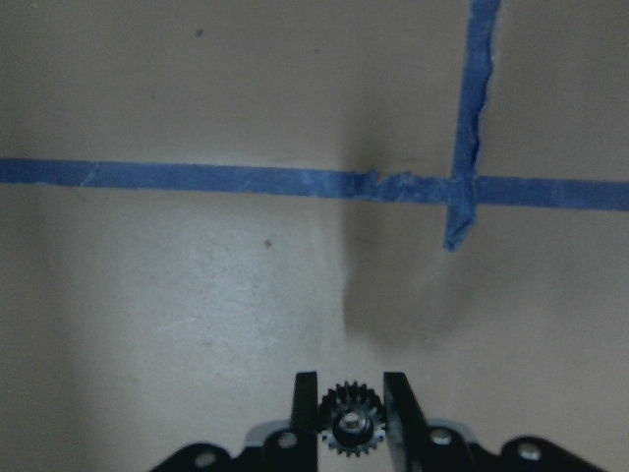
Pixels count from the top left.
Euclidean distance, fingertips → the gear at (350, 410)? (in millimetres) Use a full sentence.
The gear at (350, 410) lies roughly 9 mm from the fingertips.
